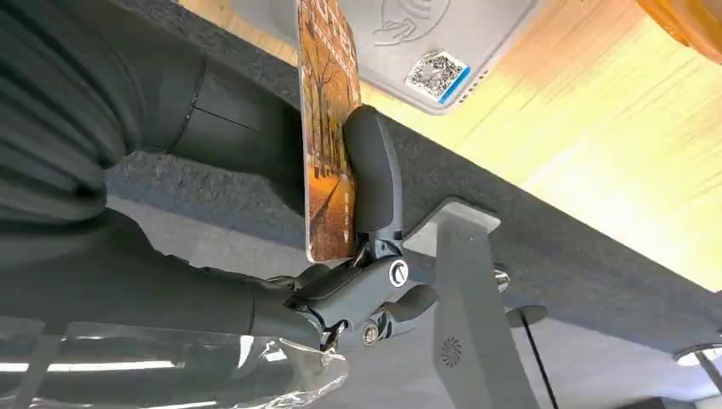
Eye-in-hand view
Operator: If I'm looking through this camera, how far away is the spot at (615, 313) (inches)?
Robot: 91.6
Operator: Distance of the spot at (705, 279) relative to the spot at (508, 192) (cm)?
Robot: 100.7
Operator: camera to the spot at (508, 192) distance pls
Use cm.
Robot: 138.6
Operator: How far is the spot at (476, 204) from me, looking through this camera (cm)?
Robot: 142.0
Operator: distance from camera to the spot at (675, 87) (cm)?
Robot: 22.2
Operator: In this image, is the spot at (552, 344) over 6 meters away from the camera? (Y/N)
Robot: N.
